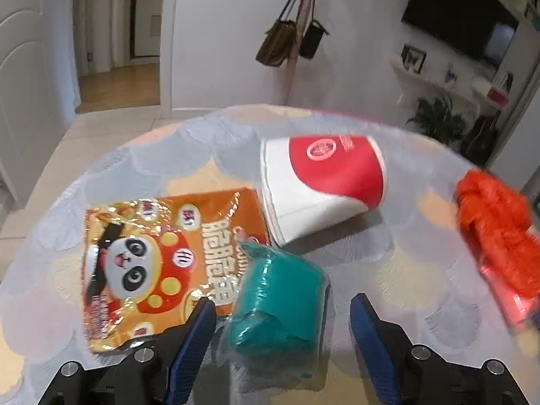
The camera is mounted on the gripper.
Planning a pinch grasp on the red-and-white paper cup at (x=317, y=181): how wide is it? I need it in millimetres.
Close to 77 mm.
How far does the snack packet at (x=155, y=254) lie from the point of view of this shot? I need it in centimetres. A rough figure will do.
The snack packet at (x=155, y=254) sits about 14 cm away.
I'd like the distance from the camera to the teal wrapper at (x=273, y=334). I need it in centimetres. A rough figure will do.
Somewhere near 11 cm.
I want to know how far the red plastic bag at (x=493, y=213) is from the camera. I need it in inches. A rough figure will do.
I'd say 7 in.
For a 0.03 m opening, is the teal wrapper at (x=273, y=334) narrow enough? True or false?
false
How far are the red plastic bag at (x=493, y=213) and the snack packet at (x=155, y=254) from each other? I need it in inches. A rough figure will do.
Somewhere around 10 in.
